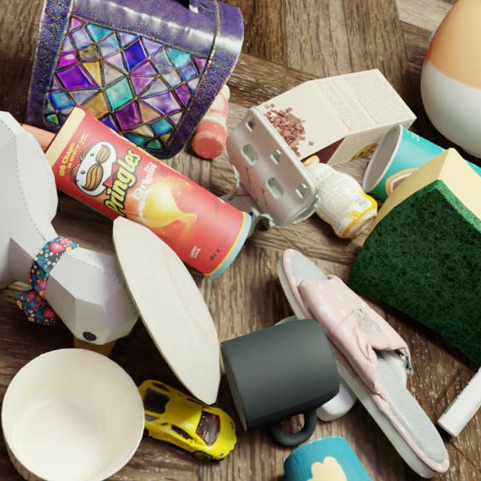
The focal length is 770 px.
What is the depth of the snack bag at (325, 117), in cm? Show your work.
Opposite edges: (287, 143), (394, 89)
Physical size parallel to the image plane ~ 16.2 cm
Size in the image = sqrt((394 - 287)**2 + (143 - 89)**2) = 120 px
Distance = focal length * physical size / size in the image = 770 * 16.2 / 120 = 104.0 cm
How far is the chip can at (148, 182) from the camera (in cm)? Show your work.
Opposite edges: (54, 137), (237, 256)
Physical size parallel to the image plane ~ 22.4 cm
Size in the image = sqrt((237 - 54)**2 + (256 - 137)**2) = 218 px
Distance = focal length * physical size / size in the image = 770 * 22.4 / 218 = 79.1 cm
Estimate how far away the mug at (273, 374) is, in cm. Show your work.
Opposite edges: (264, 328), (304, 442)
Physical size parallel to the image plane ~ 11.5 cm
Size in the image = sqrt((304 - 264)**2 + (442 - 328)**2) = 121 px
Distance = focal length * physical size / size in the image = 770 * 11.5 / 121 = 73.2 cm
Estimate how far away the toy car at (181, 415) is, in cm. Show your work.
Opposite edges: (141, 397), (236, 440)
Physical size parallel to the image plane ~ 9.6 cm
Size in the image = sqrt((236 - 141)**2 + (440 - 397)**2) = 104 px
Distance = focal length * physical size / size in the image = 770 * 9.6 / 104 = 71.1 cm
